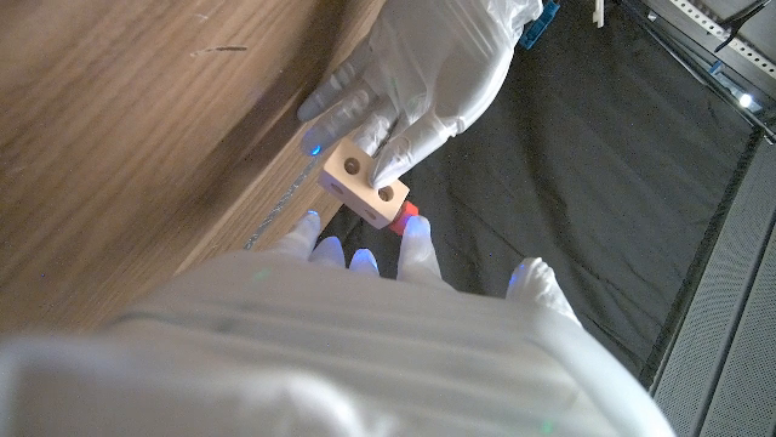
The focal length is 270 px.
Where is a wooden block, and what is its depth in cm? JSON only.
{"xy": [376, 204], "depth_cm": 19.6}
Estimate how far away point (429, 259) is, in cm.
13.2
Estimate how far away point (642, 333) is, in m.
0.66
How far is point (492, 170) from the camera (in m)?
0.69
